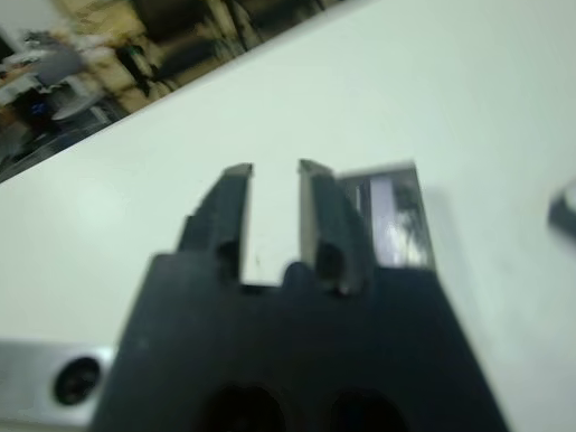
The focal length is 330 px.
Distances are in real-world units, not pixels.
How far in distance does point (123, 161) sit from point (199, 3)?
2.210 m

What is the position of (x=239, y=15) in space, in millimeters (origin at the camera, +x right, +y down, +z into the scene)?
(-338, -1415, 2245)

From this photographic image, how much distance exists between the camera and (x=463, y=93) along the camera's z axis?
378 millimetres

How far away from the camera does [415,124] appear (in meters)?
0.358

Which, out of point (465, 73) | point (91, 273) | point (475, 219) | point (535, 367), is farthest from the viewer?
point (465, 73)

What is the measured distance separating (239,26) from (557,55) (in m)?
2.328

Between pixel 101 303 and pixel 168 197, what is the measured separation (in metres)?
0.144

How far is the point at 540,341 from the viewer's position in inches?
7.06

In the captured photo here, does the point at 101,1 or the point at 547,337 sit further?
the point at 101,1

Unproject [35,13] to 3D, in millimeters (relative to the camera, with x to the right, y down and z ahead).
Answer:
(-2247, -1796, 2725)

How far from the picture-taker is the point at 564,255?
0.207 metres

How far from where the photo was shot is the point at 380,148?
1.127ft

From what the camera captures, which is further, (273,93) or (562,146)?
(273,93)

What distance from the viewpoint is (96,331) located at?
0.884 feet

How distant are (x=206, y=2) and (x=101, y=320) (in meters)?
2.504

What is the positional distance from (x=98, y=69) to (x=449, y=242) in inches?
113.39

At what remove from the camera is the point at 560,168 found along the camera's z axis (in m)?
0.258

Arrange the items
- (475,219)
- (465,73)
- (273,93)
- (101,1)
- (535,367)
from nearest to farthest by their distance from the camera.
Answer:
(535,367) → (475,219) → (465,73) → (273,93) → (101,1)

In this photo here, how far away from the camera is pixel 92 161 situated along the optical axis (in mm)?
546

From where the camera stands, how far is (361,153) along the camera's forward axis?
13.61 inches

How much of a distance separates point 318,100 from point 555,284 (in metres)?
0.360

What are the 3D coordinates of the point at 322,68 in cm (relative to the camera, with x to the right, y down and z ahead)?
(5.9, -25.2, 55.6)
